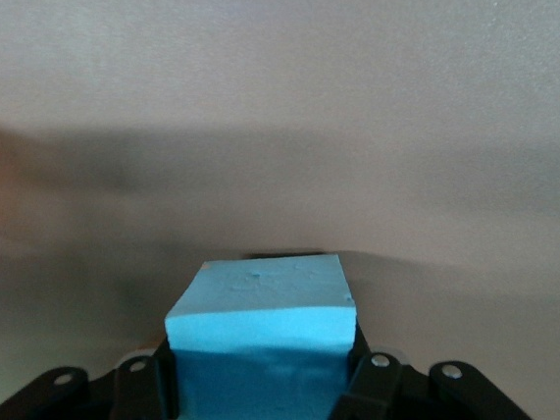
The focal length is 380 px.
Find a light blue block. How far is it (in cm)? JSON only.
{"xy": [260, 331], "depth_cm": 11.9}
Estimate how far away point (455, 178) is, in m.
0.172
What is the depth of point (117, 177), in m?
0.201
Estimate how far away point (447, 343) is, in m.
0.191
